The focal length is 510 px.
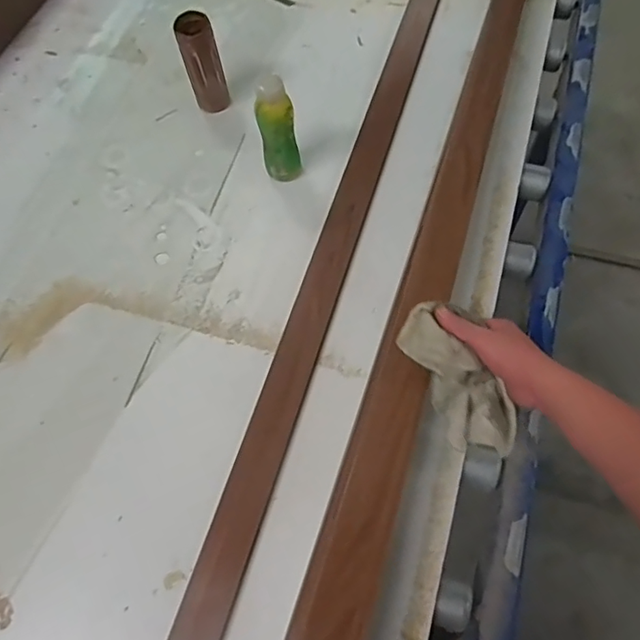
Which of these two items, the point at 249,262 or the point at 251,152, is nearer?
the point at 249,262

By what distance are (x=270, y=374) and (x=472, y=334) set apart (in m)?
0.28

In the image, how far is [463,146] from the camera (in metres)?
0.71

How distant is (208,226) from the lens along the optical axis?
823mm

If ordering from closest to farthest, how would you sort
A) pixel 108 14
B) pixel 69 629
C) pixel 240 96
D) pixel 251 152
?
pixel 69 629 < pixel 251 152 < pixel 240 96 < pixel 108 14

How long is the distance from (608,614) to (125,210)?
1378mm

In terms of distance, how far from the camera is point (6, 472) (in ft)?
2.19

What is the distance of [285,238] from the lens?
80.4cm

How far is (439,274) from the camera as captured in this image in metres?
0.61

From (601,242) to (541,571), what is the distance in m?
1.00

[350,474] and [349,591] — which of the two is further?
[350,474]

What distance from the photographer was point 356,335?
0.73 metres

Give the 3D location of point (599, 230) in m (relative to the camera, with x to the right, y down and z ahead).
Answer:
(0.894, -0.286, 1.615)

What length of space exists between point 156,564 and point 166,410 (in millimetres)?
192

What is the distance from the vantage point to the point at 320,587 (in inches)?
18.46

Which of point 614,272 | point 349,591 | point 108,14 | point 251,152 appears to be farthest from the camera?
point 614,272

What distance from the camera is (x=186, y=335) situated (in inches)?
29.20

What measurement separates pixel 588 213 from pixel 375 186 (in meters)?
1.12

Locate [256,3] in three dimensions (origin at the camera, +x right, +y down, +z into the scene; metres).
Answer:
(-0.137, -0.680, 1.087)

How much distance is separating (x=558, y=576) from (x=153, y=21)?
159.2cm

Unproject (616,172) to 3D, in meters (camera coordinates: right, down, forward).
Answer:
(1.042, -0.518, 1.775)

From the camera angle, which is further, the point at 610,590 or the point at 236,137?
the point at 610,590

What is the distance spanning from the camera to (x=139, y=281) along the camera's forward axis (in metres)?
0.78
